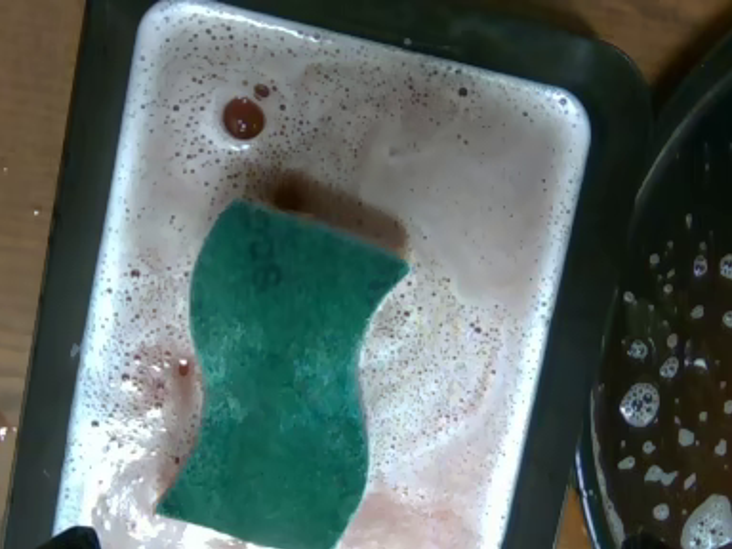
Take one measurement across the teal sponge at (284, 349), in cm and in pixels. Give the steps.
Real size ≈ 11.4 cm
Opposite edges: (246, 540), (311, 221)
Apparent size = √((311 - 246)² + (540 - 221)²) = 326 px
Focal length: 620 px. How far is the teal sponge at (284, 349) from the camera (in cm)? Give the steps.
Depth = focal length × real size / apparent size = 620 × 11.4 / 326 = 21.7 cm
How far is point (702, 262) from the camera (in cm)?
25.2
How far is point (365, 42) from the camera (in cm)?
22.4
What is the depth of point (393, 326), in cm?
23.9
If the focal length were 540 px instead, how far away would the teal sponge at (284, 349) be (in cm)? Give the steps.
Depth = focal length × real size / apparent size = 540 × 11.4 / 326 = 18.9 cm
